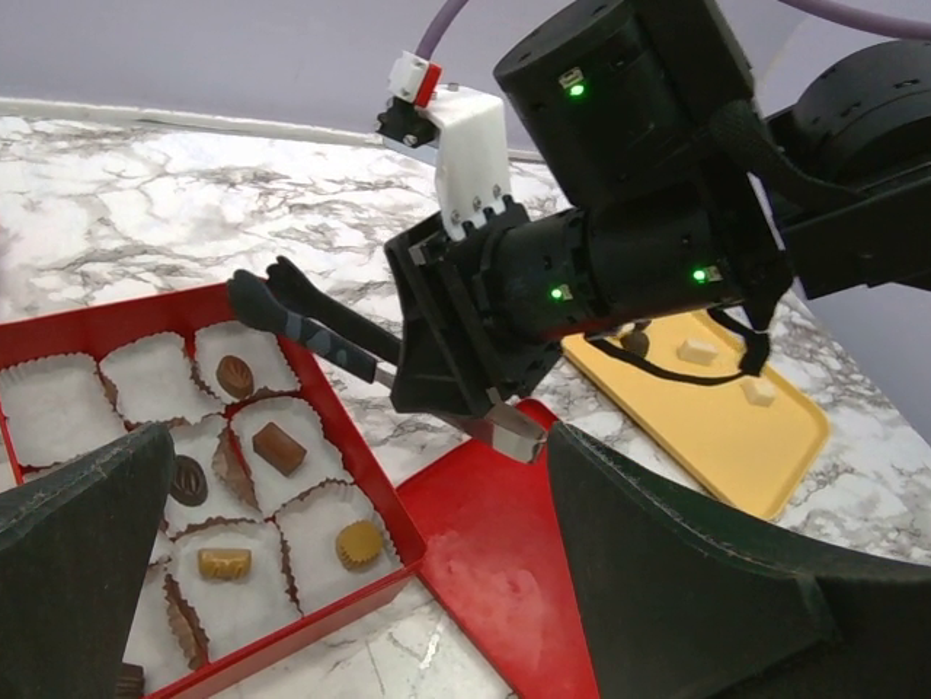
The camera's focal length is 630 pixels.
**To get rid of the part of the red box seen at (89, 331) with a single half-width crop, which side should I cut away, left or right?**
left

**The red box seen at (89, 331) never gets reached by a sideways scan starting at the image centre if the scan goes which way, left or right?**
right

